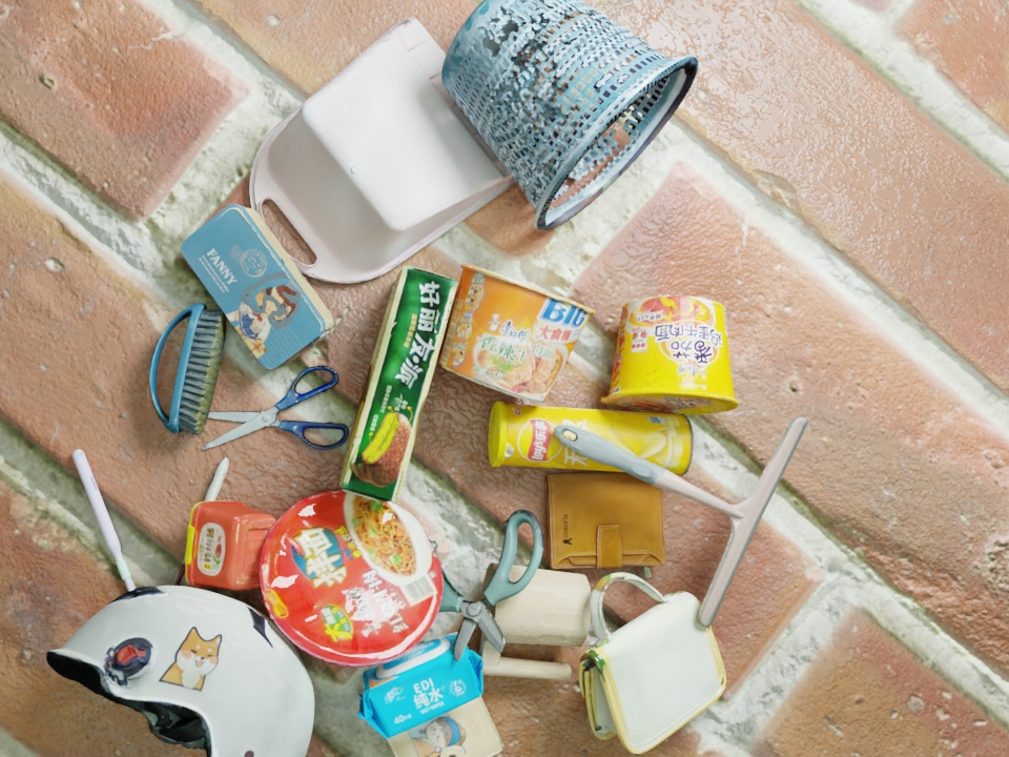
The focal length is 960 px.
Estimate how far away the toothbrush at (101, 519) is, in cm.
104.9
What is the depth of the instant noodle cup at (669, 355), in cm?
103.8
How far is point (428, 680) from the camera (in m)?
0.997
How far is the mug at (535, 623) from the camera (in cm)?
104.5
